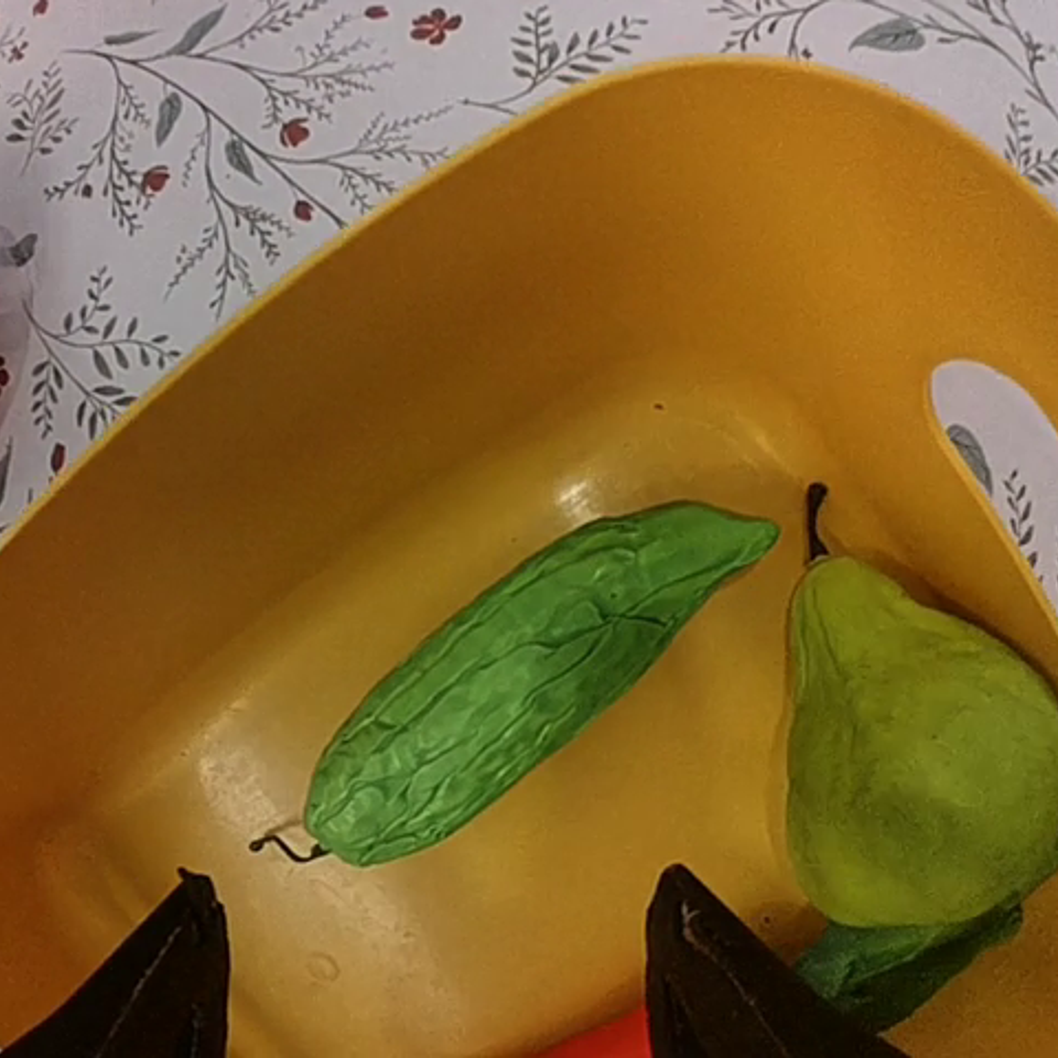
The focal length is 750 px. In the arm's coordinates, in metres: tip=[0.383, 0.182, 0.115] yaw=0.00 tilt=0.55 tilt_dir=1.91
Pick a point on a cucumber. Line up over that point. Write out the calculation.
Cucumber: at (521, 673)
Where the gripper would land: (493, 782)
Gap right in the picture ≈ 0.007 m
Gap up in the picture ≈ 0.025 m
Picture right, in the arm's axes = (cos(yaw), sin(yaw)) = (cos(0.00), sin(0.00)) = (1.000, 0.000)
Picture up, in the arm's axes = (-sin(yaw), cos(yaw)) = (0.000, 1.000)
Move = gap right × picture right + gap up × picture up = 0.007 × (1.000, 0.000) + 0.025 × (0.000, 1.000) = (0.007, 0.025) m
Goal = tip + move = (0.383, 0.182) + (0.007, 0.025) = (0.390, 0.207) m
Length of the move = √(0.007² + 0.025²) = 0.026 m
Lined up to begin with (within 0.02 m)? 0.026 ≥ 0.02, so no
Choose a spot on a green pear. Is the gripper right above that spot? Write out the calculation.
Green pear: at (918, 752)
Where the gripper would land: (493, 782)
Gap right in the picture ≈ 0.087 m
Gap up in the picture ≈ 0.007 m
Picture right, in the arm's axes = (cos(yaw), sin(yaw)) = (cos(0.00), sin(0.00)) = (1.000, 0.000)
Picture up, in the arm's axes = (-sin(yaw), cos(yaw)) = (0.000, 1.000)
Move = gap right × picture right + gap up × picture up = 0.087 × (1.000, 0.000) + 0.007 × (0.000, 1.000) = (0.087, 0.007) m
Goal = tip + move = (0.383, 0.182) + (0.087, 0.007) = (0.470, 0.189) m
Length of the move = √(0.087² + 0.007²) = 0.087 m
Lined up (within 0.02 m)? 0.087 ≥ 0.02, so no
